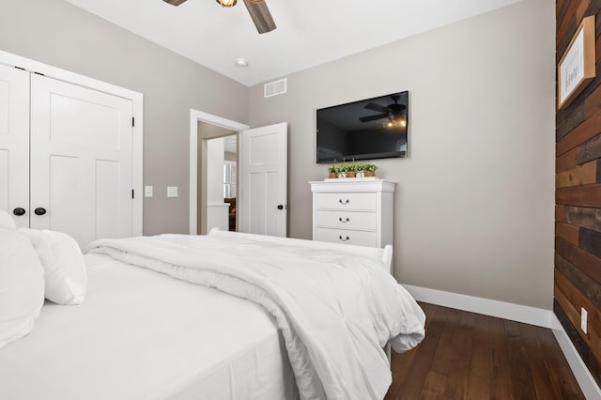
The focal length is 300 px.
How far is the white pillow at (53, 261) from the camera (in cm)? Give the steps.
Edge pixels: (46, 229), (75, 305)
Actual size ~ 25.5 cm
Size in pixels = sqrt((75 - 46)**2 + (305 - 229)**2) = 81 px
Depth = focal length * actual size / size in pixels = 300 * 25.5 / 81 = 94.4 cm
